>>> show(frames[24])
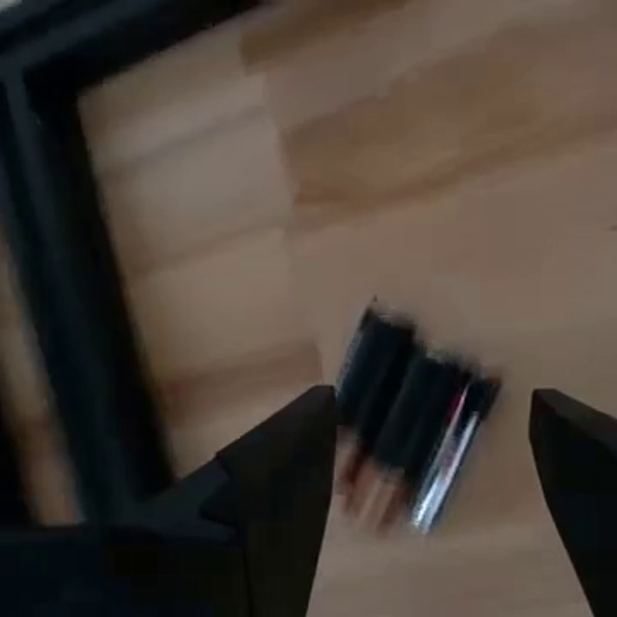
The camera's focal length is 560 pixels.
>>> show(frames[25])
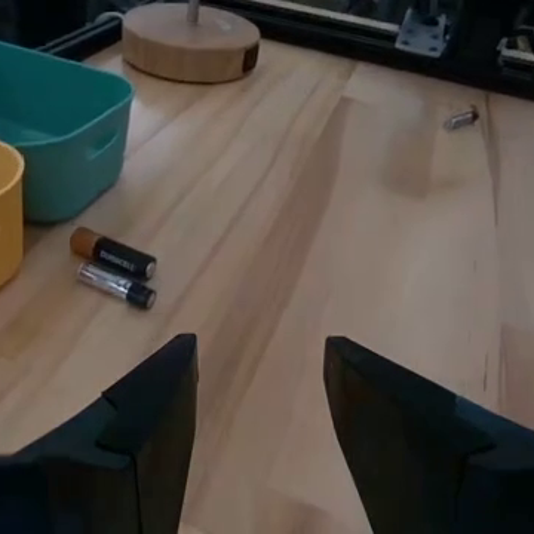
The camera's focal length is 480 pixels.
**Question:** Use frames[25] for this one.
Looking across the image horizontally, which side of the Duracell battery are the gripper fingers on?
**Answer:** Right.

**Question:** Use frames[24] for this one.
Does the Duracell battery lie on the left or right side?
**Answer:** Right.

